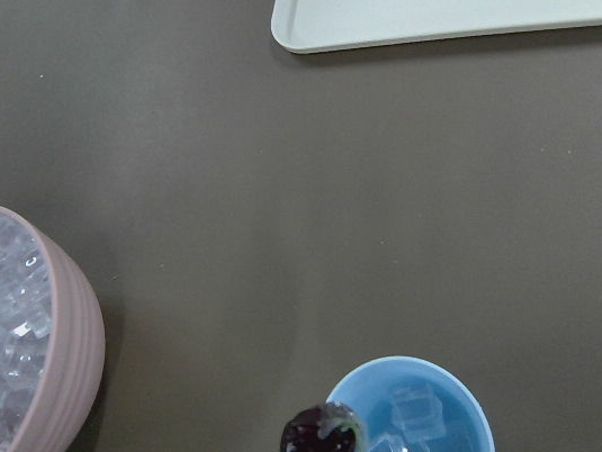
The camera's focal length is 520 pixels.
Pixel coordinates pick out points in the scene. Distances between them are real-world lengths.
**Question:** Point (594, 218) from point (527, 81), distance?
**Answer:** 10.7 cm

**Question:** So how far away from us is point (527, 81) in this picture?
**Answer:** 34.8 cm

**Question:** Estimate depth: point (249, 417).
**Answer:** 33.6 cm

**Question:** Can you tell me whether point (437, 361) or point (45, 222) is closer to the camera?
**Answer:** point (437, 361)

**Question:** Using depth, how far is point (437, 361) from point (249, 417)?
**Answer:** 12.4 cm

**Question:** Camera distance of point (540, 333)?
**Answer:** 29.3 cm

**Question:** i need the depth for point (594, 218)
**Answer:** 30.3 cm

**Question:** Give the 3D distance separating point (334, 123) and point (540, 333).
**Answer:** 20.3 cm

